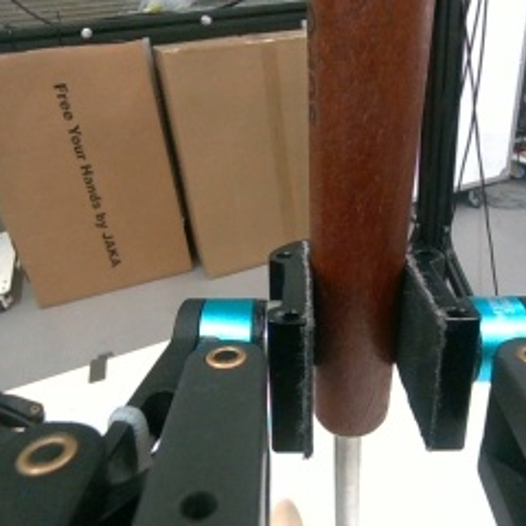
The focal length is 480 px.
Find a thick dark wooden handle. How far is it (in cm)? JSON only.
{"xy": [369, 33], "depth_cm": 7.2}
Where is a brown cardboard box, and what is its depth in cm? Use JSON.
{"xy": [55, 104], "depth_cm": 158.2}
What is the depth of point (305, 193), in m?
2.02
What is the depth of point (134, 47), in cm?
160.8
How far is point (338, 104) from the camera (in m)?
0.08
